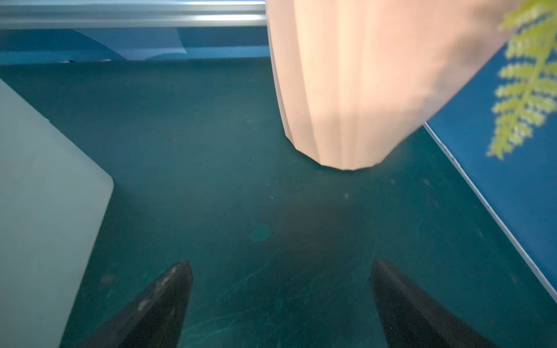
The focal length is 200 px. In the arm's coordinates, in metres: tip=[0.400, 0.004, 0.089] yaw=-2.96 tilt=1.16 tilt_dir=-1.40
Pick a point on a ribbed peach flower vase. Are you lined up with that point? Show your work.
Ribbed peach flower vase: at (346, 75)
Where the gripper would land if lowered straight down: (275, 301)
Offset right in the image ≈ 0.042 m
Offset up in the image ≈ 0.103 m
Image right, in the arm's axes = (cos(yaw), sin(yaw)) = (cos(-2.96), sin(-2.96)) = (-0.984, -0.181)
Image up, in the arm's axes = (-sin(yaw), cos(yaw)) = (0.181, -0.984)
Move = offset right × image right + offset up × image up = 0.042 × (-0.984, -0.181) + 0.103 × (0.181, -0.984) = (-0.023, -0.109) m
New position = tip + move = (0.400, 0.004) + (-0.023, -0.109) = (0.377, -0.105) m
Length of the move = √((-0.023)² + (-0.109)²) = 0.111 m
Lined up (within 0.02 m)? 0.111 ≥ 0.02, so no
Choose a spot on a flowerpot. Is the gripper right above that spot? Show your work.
Flowerpot: at (355, 90)
Where the gripper would land if lowered straight down: (275, 301)
Offset right in the image ≈ 0.050 m
Offset up in the image ≈ 0.102 m
Image right, in the arm's axes = (cos(yaw), sin(yaw)) = (cos(-2.96), sin(-2.96)) = (-0.984, -0.181)
Image up, in the arm's axes = (-sin(yaw), cos(yaw)) = (0.181, -0.984)
Move = offset right × image right + offset up × image up = 0.050 × (-0.984, -0.181) + 0.102 × (0.181, -0.984) = (-0.031, -0.109) m
New position = tip + move = (0.400, 0.004) + (-0.031, -0.109) = (0.369, -0.105) m
Length of the move = √((-0.031)² + (-0.109)²) = 0.113 m
Lined up (within 0.02 m)? 0.113 ≥ 0.02, so no
